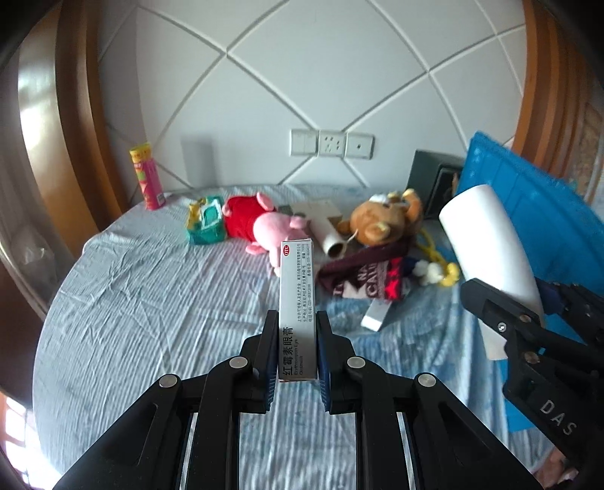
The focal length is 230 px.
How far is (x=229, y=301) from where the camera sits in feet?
1.289

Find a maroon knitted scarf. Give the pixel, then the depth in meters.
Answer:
[362, 272], 0.420 meters

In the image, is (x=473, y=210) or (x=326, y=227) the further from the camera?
(x=326, y=227)

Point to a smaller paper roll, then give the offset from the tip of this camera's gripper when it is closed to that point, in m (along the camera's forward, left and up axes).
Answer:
[328, 237], offset (0.335, -0.060, 0.074)

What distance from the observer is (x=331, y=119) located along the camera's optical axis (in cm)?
59.2

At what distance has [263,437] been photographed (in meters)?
0.235

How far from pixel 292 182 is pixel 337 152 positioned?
17.5 cm

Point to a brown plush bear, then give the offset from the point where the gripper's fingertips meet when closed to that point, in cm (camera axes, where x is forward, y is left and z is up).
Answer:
(384, 218), offset (28.1, -16.1, 10.8)

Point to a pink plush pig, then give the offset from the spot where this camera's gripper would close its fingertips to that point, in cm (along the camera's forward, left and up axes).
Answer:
(260, 220), offset (29.3, 7.0, 10.3)

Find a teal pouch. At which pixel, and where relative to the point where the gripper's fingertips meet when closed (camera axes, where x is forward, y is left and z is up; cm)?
(208, 222), offset (39.1, 21.4, 11.8)

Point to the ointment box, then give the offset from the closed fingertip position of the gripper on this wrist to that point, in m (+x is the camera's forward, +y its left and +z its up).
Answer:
[297, 305], offset (-0.025, 0.000, 0.013)

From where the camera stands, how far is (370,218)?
421 mm

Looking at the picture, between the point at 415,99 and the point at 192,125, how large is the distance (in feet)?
2.260

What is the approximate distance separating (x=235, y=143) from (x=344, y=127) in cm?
33.0

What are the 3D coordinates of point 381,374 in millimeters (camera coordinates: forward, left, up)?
(69, -28, -40)

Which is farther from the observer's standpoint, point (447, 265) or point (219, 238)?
point (219, 238)

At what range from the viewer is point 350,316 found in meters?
0.375

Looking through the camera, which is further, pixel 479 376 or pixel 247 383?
pixel 479 376

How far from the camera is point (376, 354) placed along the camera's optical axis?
326mm

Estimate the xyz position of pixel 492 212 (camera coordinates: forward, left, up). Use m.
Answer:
(0.097, -0.110, 0.026)

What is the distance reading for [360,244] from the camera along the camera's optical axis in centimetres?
50.9

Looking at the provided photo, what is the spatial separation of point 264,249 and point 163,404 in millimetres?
435

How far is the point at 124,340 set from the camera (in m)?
0.312
